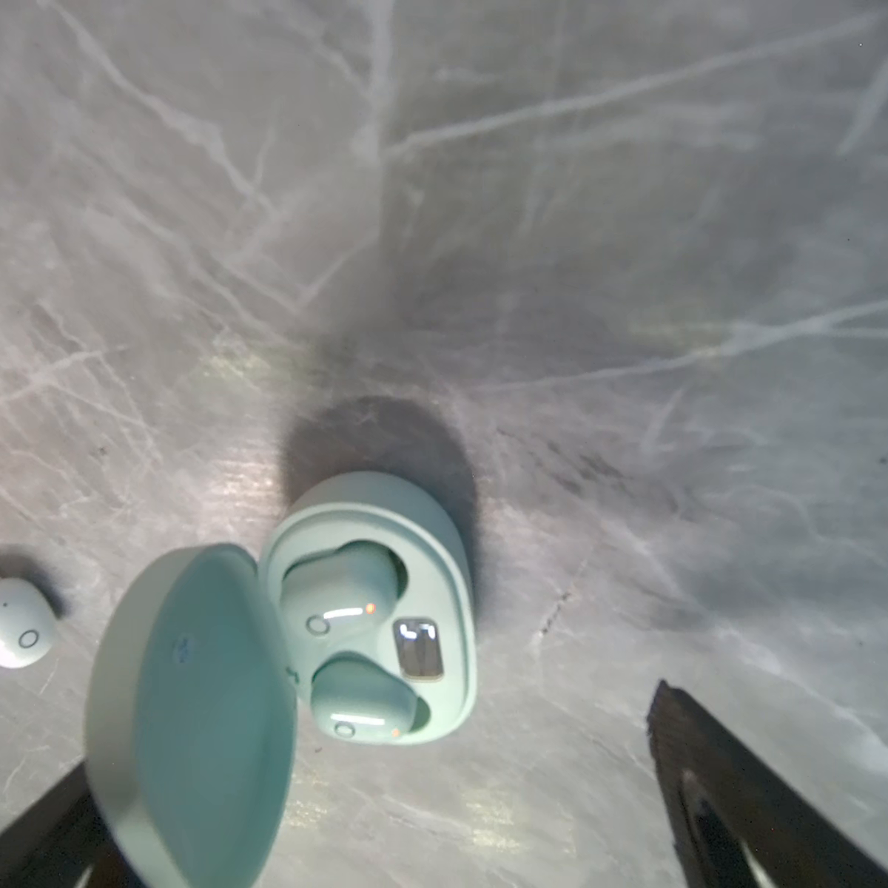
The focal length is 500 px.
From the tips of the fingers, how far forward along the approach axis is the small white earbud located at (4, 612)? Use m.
0.026m

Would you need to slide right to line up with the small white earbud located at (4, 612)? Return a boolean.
false

